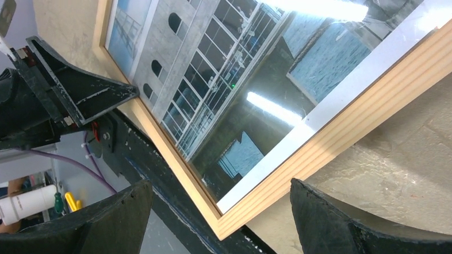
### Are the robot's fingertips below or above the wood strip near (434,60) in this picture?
In the picture, the robot's fingertips are below the wood strip near (434,60).

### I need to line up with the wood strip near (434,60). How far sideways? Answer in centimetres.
Close to 11.5 centimetres to the right.

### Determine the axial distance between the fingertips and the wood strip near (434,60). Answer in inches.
1.5 inches forward.

